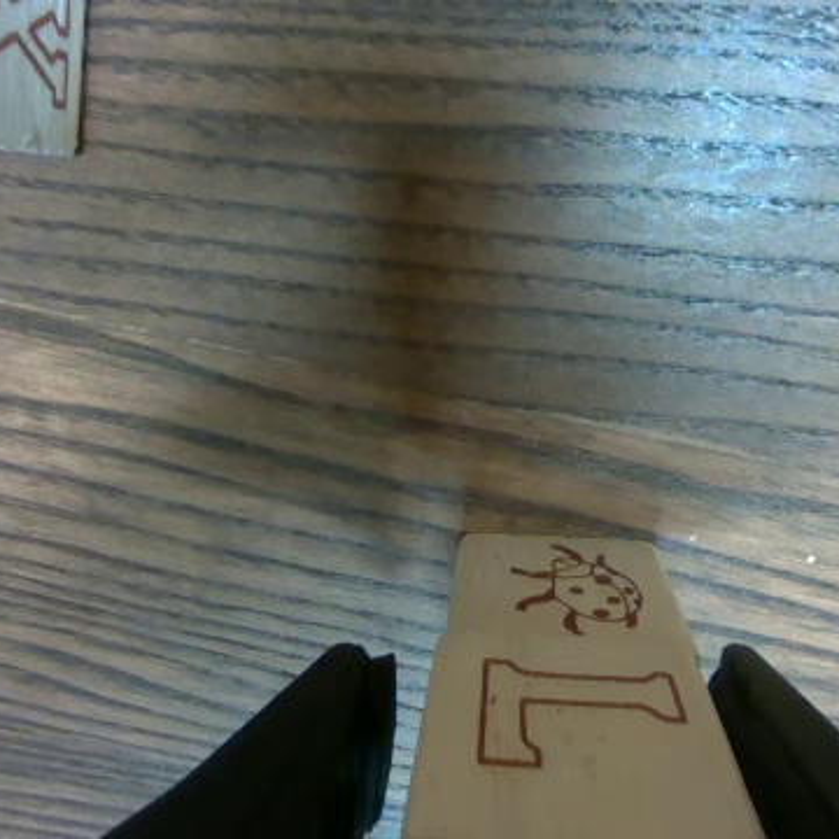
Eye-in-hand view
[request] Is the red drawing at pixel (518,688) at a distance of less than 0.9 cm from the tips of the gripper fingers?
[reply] No.
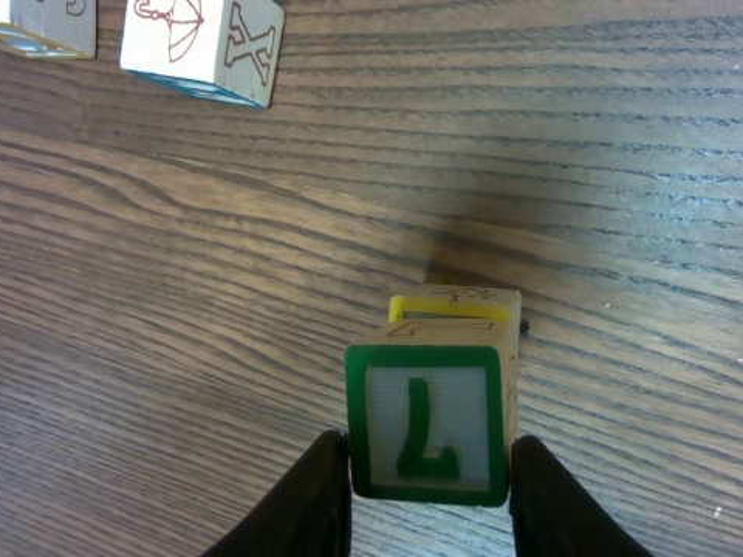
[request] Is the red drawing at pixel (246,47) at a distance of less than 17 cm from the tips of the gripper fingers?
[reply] Yes.
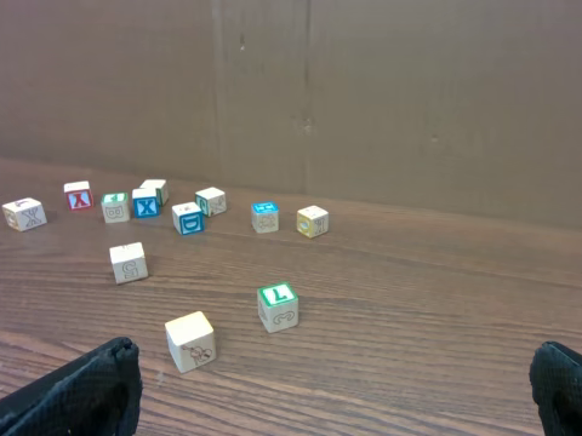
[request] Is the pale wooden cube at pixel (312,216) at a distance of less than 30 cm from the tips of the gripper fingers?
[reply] No.
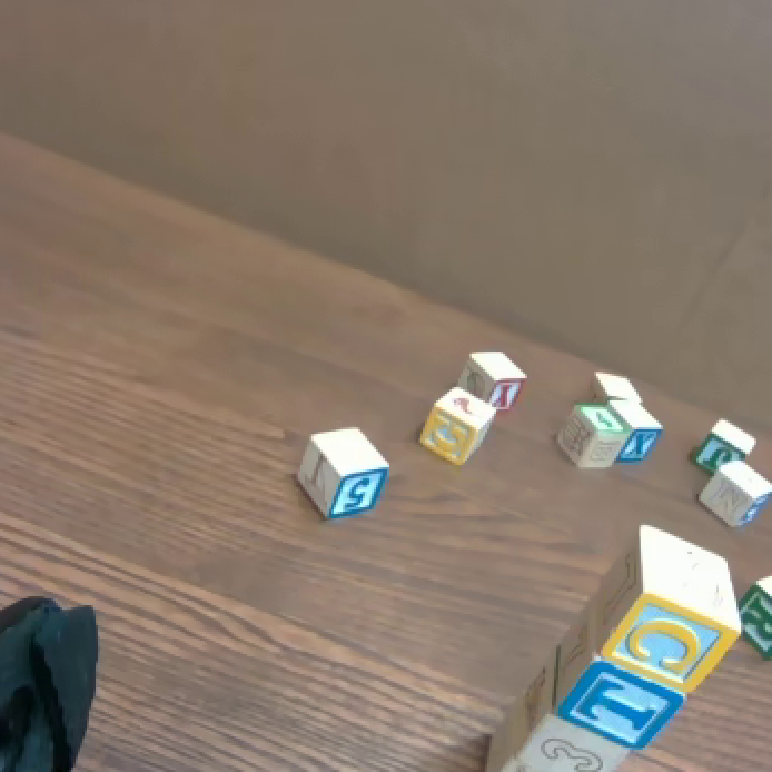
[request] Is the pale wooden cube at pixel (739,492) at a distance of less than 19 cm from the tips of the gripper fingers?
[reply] No.
